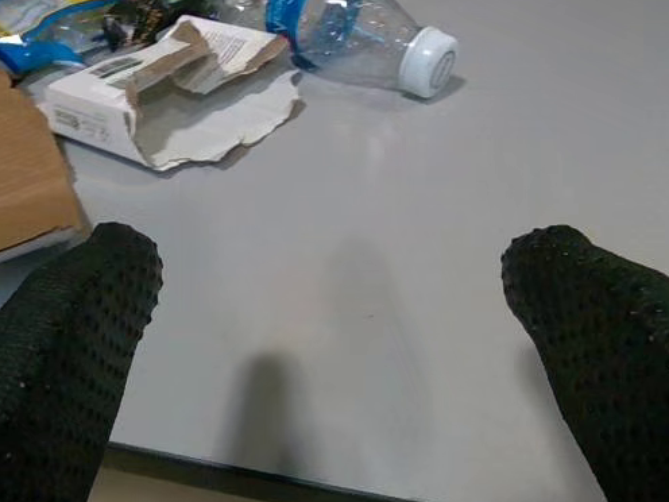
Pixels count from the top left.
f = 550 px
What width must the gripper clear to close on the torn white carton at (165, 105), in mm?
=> ~108 millimeters.
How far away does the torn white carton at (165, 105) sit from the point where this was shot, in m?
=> ~0.264 meters.
